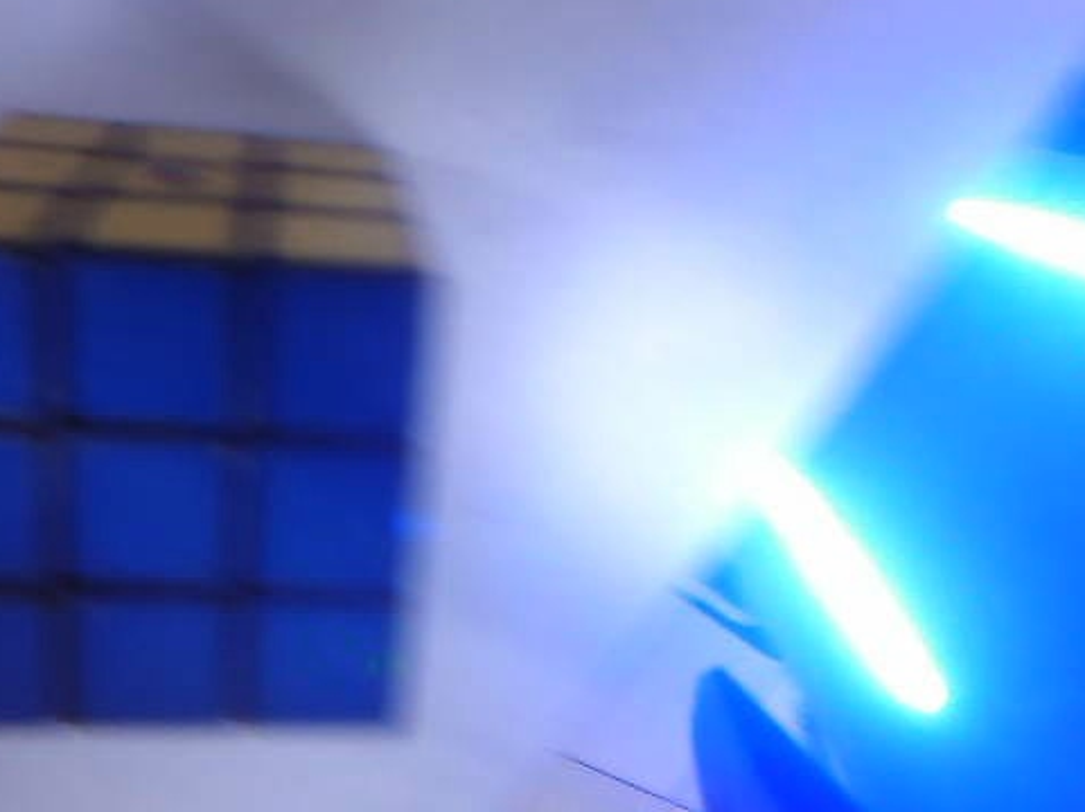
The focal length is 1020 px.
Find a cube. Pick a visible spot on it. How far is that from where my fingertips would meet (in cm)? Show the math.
Where the fingertips would meet: pixel (300, 683), depth ≈ 9.5 cm
Cube: pixel (138, 337), depth ≈ 10.3 cm
Ahead = object depth - fingertip depth = 10.3 - 9.5 = 0.8 cm
Right of the fingertips ≈ -1.7 cm
Down from the fingertips ≈ -3.1 cm
Straight-line distance = √(ahead² + right² + down²) = √(0.8² + (-1.7)² + (-3.1)²) = 3.6 cm
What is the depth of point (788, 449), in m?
0.181
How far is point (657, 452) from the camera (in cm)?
17.9
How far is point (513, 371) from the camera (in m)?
0.172
